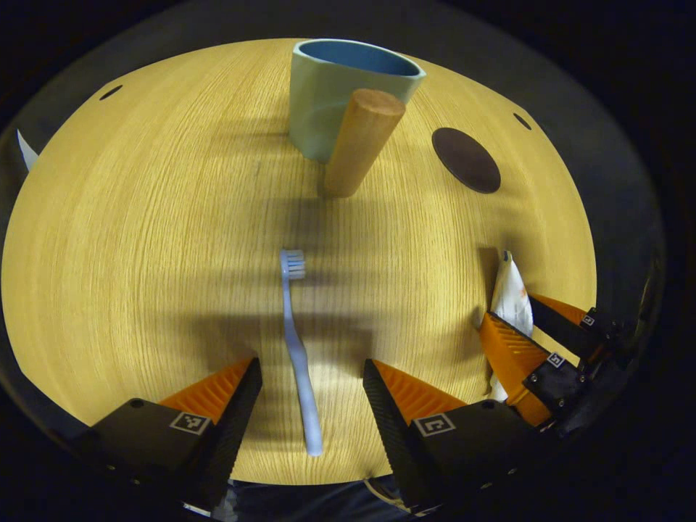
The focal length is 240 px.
| pixel x=406, y=209 depth estimate | 20.1 cm |
| d(pixel x=378, y=330, pixel x=406, y=209) | 12.1 cm |
| dist pixel x=163, y=288 to pixel x=459, y=358 | 28.0 cm |
| pixel x=439, y=279–pixel x=217, y=317 distance | 19.1 cm |
| pixel x=268, y=201 z distance from camera | 17.7 cm |
